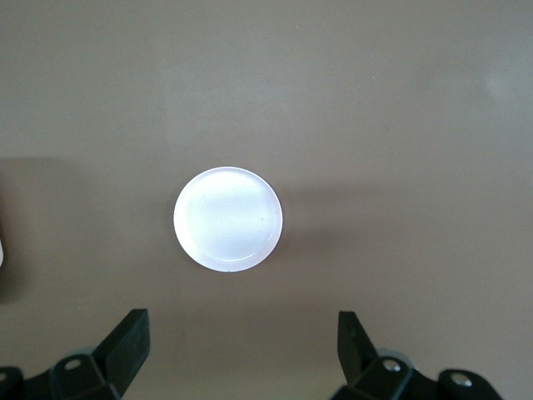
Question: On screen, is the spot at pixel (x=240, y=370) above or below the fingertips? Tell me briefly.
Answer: The spot at pixel (x=240, y=370) appears below the fingertips in the picture.

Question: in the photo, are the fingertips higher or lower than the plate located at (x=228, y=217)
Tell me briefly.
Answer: In the photo, the fingertips appear lower than the plate located at (x=228, y=217).

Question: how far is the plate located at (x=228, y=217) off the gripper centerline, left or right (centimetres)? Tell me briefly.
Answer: 5.5 centimetres to the left, approximately.

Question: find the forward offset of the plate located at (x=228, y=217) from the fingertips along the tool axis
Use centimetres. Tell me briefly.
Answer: About 40.3 centimetres.

